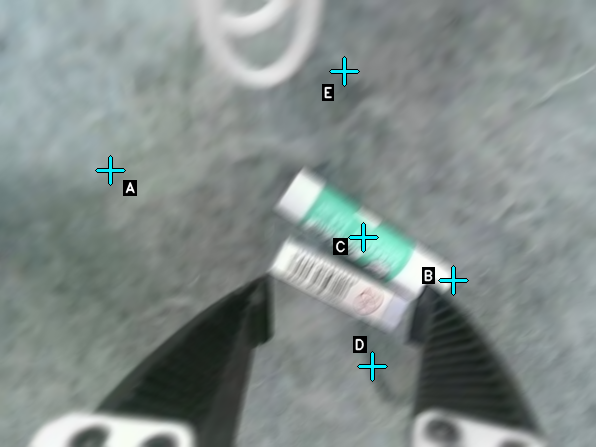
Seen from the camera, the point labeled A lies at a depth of 18.3 centimetres.
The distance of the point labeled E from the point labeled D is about 13.5 centimetres.
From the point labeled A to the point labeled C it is 11.3 centimetres.
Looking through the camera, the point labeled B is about 19.5 centimetres away.
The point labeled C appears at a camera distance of 17.5 centimetres.
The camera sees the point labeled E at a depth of 19.0 centimetres.
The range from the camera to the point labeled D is 19.3 centimetres.
